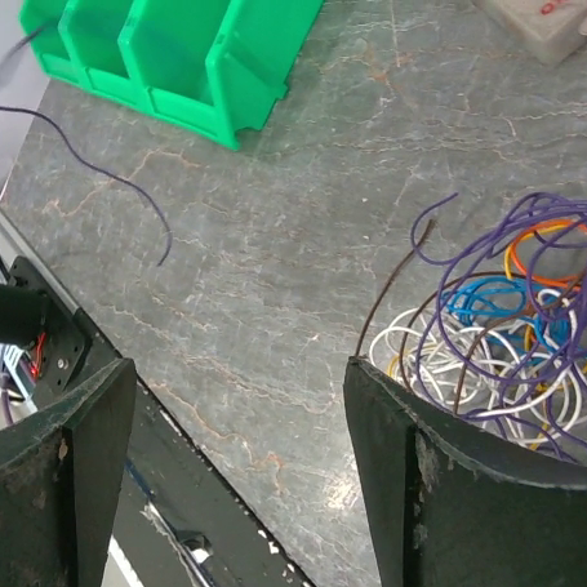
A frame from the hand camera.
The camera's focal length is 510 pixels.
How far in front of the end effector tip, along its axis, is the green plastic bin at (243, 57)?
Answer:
273 mm
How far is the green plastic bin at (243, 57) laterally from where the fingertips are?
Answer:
4 mm to the right
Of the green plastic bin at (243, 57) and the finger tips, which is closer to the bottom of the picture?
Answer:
the finger tips
